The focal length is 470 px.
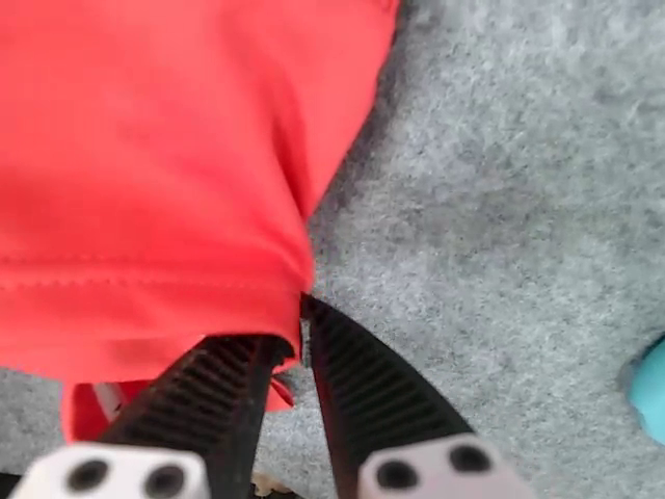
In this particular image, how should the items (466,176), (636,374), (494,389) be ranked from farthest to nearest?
(494,389) > (636,374) > (466,176)

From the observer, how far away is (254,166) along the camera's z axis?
12.0 centimetres

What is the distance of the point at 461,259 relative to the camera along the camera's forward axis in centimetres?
15.2

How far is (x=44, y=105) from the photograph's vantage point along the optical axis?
0.405 feet

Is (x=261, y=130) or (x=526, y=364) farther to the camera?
(x=526, y=364)

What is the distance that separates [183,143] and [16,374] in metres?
0.142

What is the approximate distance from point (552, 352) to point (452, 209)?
0.241 feet

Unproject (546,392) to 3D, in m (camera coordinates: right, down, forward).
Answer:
(0.086, 0.058, 0.185)

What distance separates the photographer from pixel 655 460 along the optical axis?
0.206 metres

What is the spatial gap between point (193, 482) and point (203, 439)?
0.012 meters

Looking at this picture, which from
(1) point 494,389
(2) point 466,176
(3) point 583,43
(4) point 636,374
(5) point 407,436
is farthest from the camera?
(1) point 494,389

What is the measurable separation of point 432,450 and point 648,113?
4.16 inches

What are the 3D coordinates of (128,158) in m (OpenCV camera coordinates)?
(-0.054, -0.023, 0.128)

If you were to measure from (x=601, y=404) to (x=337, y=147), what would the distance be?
0.504ft

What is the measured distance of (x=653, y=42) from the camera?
0.374ft

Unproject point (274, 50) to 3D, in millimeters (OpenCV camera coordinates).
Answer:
(-12, -45, 110)

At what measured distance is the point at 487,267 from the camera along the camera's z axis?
0.503 feet

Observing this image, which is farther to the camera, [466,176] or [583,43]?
[466,176]

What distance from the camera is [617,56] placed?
11.6cm

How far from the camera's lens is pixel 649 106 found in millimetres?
122

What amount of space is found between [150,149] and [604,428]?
0.204 m

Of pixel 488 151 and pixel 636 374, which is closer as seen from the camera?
pixel 488 151

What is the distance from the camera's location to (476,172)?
0.135 meters
